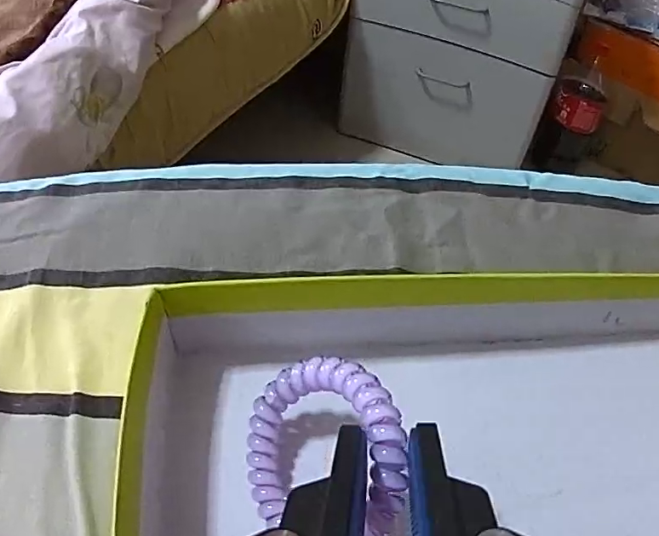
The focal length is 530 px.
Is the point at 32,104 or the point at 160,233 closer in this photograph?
the point at 160,233

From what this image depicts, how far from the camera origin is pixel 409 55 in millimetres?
892

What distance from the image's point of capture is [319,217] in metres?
0.211

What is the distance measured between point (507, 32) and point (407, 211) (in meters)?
0.730

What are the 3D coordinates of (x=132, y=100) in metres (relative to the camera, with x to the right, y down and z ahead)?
(-0.205, -0.173, 0.496)

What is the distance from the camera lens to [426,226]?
21.1 cm

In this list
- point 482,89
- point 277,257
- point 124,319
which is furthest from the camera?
point 482,89

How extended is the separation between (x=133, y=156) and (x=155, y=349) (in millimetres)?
479

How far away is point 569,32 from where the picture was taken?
29.10 inches

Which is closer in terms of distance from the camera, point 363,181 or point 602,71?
point 363,181

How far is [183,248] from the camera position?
196mm

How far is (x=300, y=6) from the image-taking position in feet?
2.484

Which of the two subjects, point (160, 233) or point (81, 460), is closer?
point (81, 460)

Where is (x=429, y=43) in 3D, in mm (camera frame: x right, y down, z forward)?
(169, -401, 861)

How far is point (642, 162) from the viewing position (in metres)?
1.017

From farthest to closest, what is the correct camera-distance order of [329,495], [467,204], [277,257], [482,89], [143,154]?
1. [482,89]
2. [143,154]
3. [467,204]
4. [277,257]
5. [329,495]

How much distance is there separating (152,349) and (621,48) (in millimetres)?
1096

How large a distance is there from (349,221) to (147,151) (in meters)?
0.451

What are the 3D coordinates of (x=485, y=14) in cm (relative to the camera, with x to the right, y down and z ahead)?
(24.9, -43.0, 77.7)

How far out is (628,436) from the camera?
6.03 inches

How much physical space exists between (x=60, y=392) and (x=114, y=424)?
2.5 centimetres

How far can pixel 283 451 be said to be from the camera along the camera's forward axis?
0.482 ft

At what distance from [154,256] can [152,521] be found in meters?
0.103
